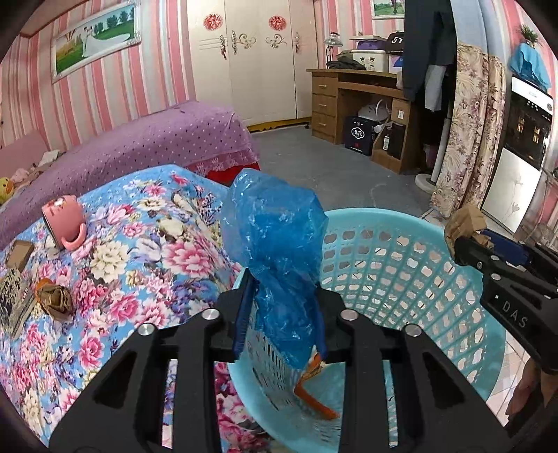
Looking through the camera, the floral bedspread located at [140, 265] is about 0.2m away.
Checking the crumpled blue plastic bag located at [276, 229] against the purple bed located at [156, 138], the farther from the camera turns out to be the purple bed.
From the lens, the point at [191, 85] is about 2.2m away.
The camera sees the point at [276, 72] at a depth of 2.1m.
